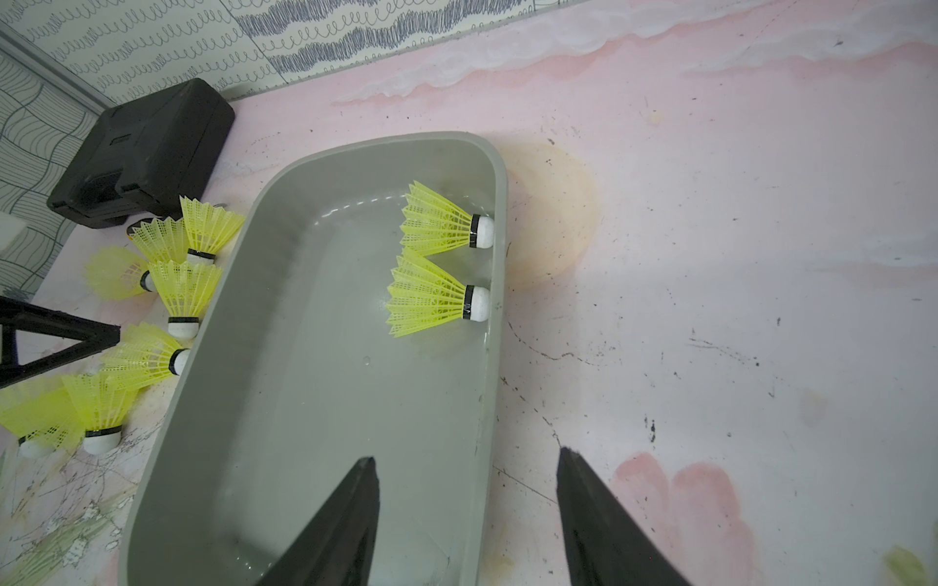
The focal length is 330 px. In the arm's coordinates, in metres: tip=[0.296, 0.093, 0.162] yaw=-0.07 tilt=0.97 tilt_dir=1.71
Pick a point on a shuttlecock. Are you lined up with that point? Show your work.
Shuttlecock: at (437, 226)
Going straight down, the gripper lands at: (528, 470)
Offset right in the image ≈ -0.055 m
Offset up in the image ≈ 0.164 m
Image right, in the arm's axes = (cos(yaw), sin(yaw)) = (cos(-0.07), sin(-0.07)) = (0.998, -0.070)
Image up, in the arm's axes = (-sin(yaw), cos(yaw)) = (0.070, 0.998)
Move = offset right · image right + offset up · image up = -0.055 · (0.998, -0.070) + 0.164 · (0.070, 0.998) = (-0.043, 0.168) m
New position = tip + move = (0.296, 0.093) + (-0.043, 0.168) = (0.253, 0.261) m
Distance to move = √((-0.043)² + 0.168²) = 0.173 m
Lined up (within 0.02 m)? 0.173 ≥ 0.02, so no
